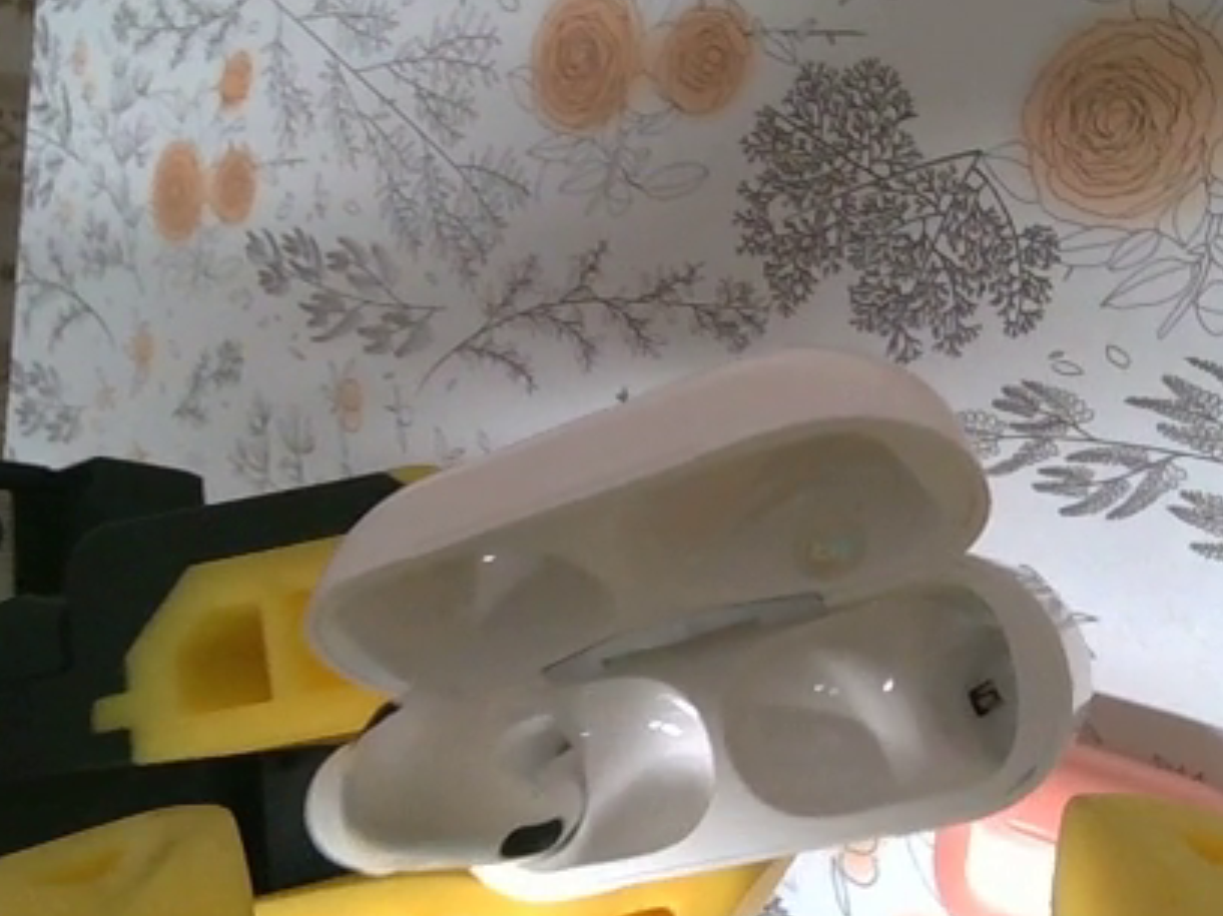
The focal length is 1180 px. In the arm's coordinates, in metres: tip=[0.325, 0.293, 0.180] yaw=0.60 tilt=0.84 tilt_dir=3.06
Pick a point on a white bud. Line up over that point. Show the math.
White bud: pixel (536, 797)
Spot straight below the gripper: (725, 824)
Error right in the image ≈ -0.016 m
Error up in the image ≈ 0.001 m
Image right, in the arm's axes = (cos(yaw), sin(yaw)) = (cos(0.60), sin(0.60)) = (0.825, 0.565)
Image up, in the arm's axes = (-sin(yaw), cos(yaw)) = (-0.565, 0.825)
Move = error right * image right + error up * image up = -0.016 * (0.825, 0.565) + 0.001 * (-0.565, 0.825) = (-0.014, -0.008) m
New position = tip + move = (0.325, 0.293) + (-0.014, -0.008) = (0.311, 0.285) m
Distance to move = sqrt((-0.014)^2 + (-0.008)^2) = 0.016 m
Lined up already (within 0.02 m)? 0.016 < 0.02, so yes
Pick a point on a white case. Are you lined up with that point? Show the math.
White case: pixel (689, 590)
Spot straight below the gripper: (725, 824)
Error right in the image ≈ 0.001 m
Error up in the image ≈ 0.021 m
Image right, in the arm's axes = (cos(yaw), sin(yaw)) = (cos(0.60), sin(0.60)) = (0.825, 0.565)
Image up, in the arm's axes = (-sin(yaw), cos(yaw)) = (-0.565, 0.825)
Move = error right * image right + error up * image up = 0.001 * (0.825, 0.565) + 0.021 * (-0.565, 0.825) = (-0.011, 0.018) m
New position = tip + move = (0.325, 0.293) + (-0.011, 0.018) = (0.314, 0.311) m
Distance to move = sqrt((-0.011)^2 + 0.018^2) = 0.021 m
Lined up (within 0.02 m)? 0.021 >= 0.02, so no
